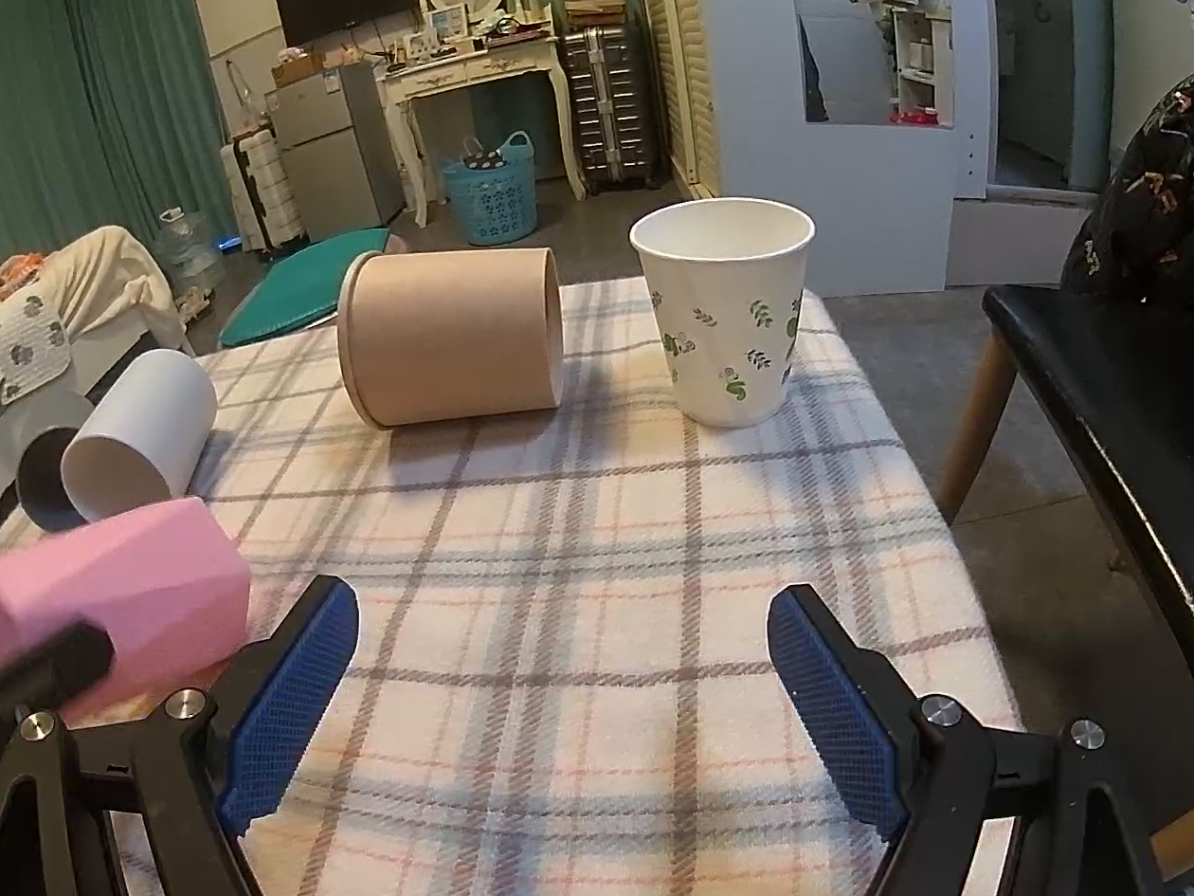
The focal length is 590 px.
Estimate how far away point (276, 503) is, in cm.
25.8
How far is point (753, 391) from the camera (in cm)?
22.9
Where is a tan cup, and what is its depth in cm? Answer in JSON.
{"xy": [442, 334], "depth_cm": 23.3}
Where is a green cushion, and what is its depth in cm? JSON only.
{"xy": [299, 291], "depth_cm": 63.3}
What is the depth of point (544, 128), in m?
2.345
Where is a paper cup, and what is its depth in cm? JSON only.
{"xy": [726, 265], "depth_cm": 19.0}
